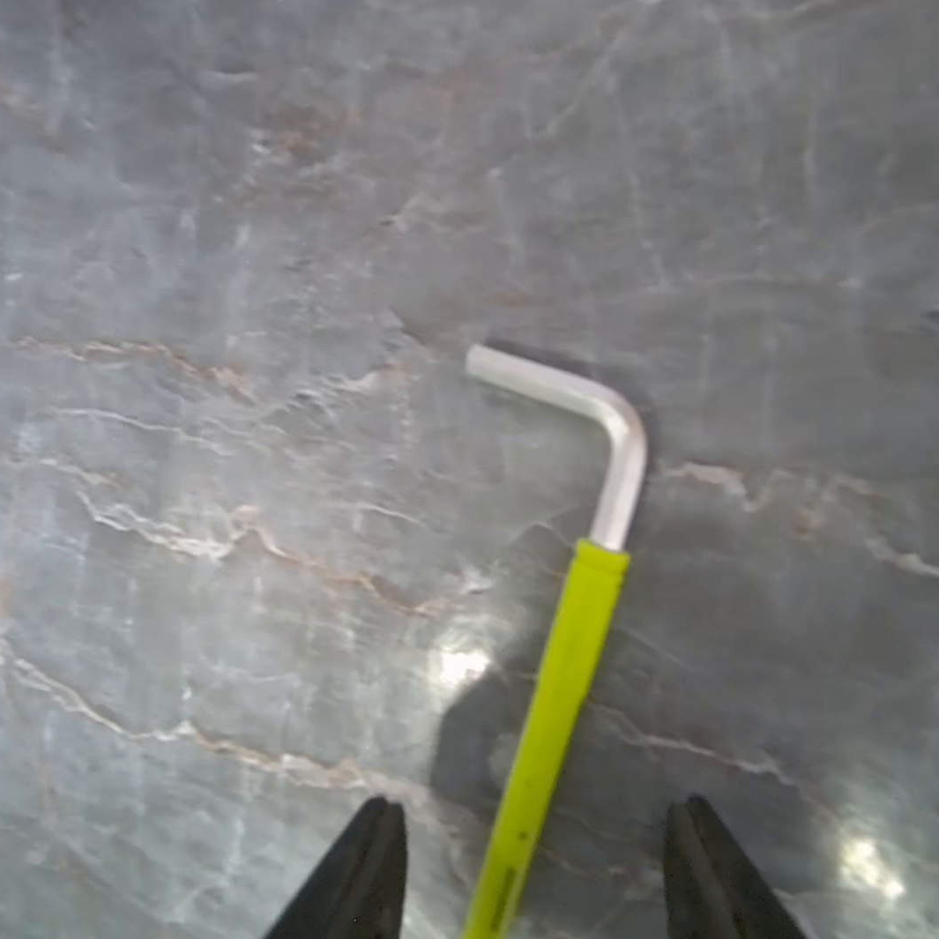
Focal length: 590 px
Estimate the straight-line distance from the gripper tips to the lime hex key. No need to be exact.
67 mm.

